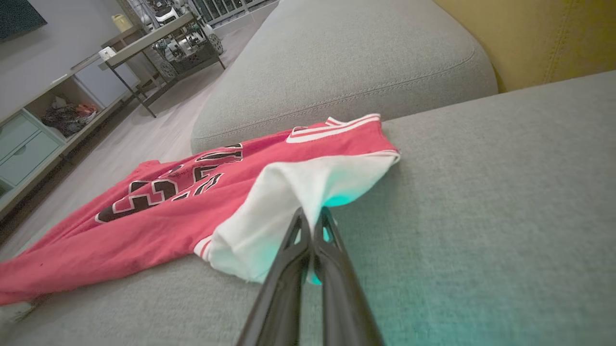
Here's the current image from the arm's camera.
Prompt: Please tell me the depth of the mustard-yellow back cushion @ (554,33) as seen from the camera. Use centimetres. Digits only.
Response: 25.6

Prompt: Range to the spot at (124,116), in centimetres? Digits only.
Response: 211.4

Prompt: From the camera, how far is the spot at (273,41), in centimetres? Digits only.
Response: 65.0

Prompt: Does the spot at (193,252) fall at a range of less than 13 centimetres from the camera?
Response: no

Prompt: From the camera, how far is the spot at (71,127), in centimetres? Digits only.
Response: 173.2

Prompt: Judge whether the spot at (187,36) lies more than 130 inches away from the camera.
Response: no

